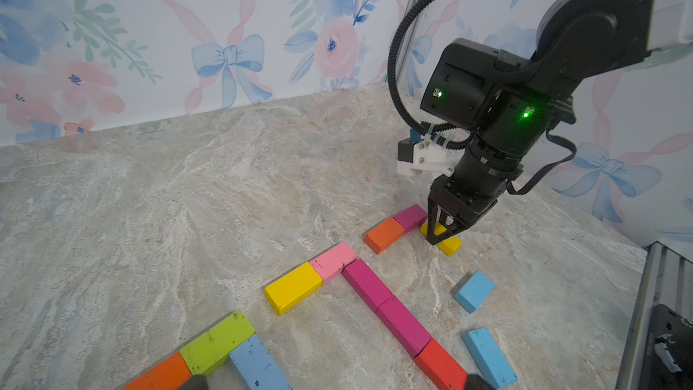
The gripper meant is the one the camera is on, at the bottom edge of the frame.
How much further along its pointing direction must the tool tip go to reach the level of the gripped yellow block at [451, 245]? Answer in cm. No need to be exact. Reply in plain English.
Roughly 28 cm ahead of the tips.

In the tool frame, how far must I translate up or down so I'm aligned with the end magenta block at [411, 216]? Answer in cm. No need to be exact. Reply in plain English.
In the tool frame, the vertical correction needed to align with the end magenta block at [411, 216] is 8 cm down.

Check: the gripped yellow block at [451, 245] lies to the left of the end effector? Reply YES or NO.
NO

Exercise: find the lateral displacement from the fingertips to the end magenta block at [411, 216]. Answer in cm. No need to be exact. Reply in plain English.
It's 12 cm to the right.

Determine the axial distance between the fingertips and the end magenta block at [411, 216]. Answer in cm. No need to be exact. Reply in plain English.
I'd say 32 cm.

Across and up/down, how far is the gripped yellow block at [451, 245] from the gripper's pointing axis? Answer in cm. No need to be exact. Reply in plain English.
Go 17 cm to the right and 11 cm down.

